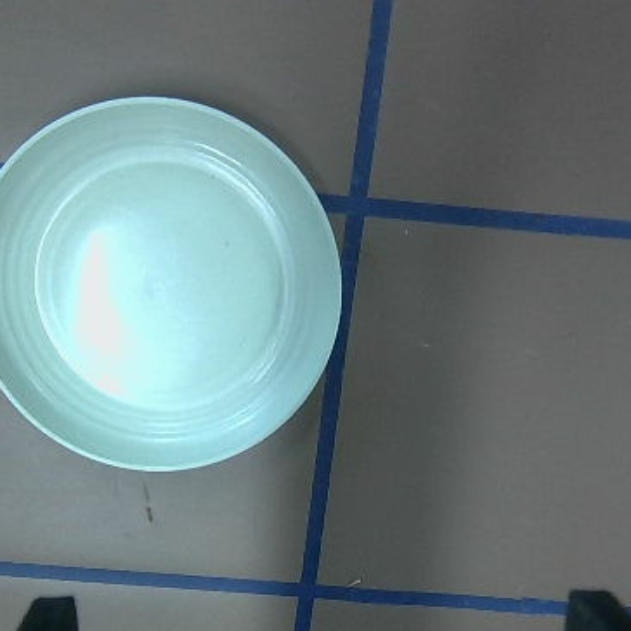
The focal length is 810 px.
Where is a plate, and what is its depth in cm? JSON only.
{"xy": [153, 264], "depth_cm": 44.4}
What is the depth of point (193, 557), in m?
0.51
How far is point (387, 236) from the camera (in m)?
0.45
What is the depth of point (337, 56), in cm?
41.8
